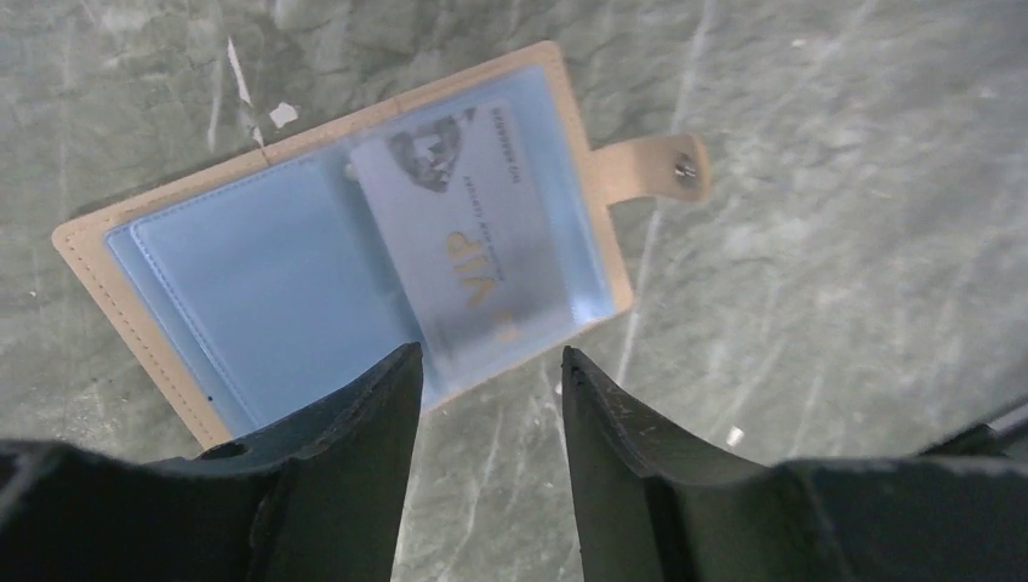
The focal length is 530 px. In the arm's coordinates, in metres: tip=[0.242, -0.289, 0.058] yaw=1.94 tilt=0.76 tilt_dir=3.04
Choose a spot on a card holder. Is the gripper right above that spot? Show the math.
Card holder: at (409, 227)
Going straight down, the gripper lands at: (447, 316)
Error right in the picture ≈ -0.013 m
Error up in the picture ≈ 0.033 m
Picture right, in the arm's axes = (cos(yaw), sin(yaw)) = (cos(1.94), sin(1.94)) = (-0.361, 0.933)
Picture up, in the arm's axes = (-sin(yaw), cos(yaw)) = (-0.933, -0.361)
Move = error right × picture right + error up × picture up = -0.013 × (-0.361, 0.933) + 0.033 × (-0.933, -0.361) = (-0.026, -0.024) m
New position = tip + move = (0.242, -0.289) + (-0.026, -0.024) = (0.216, -0.313) m
Distance to move = √((-0.026)² + (-0.024)²) = 0.035 m
Lined up (within 0.02 m)? 0.035 ≥ 0.02, so no
